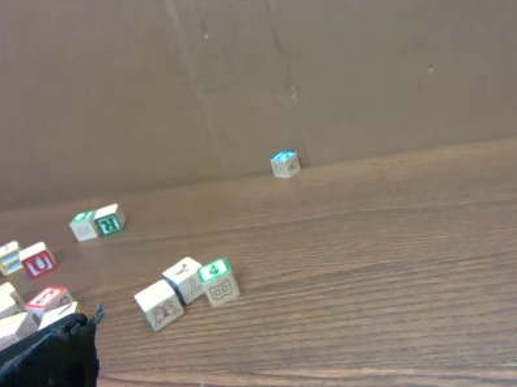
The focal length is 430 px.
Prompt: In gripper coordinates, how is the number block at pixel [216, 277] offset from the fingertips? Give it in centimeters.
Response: The hand-frame displacement from the fingertips to the number block at pixel [216, 277] is 9.7 centimeters left, 17.3 centimeters down and 25.0 centimeters forward.

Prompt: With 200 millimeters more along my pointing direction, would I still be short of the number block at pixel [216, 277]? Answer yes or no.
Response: Yes.

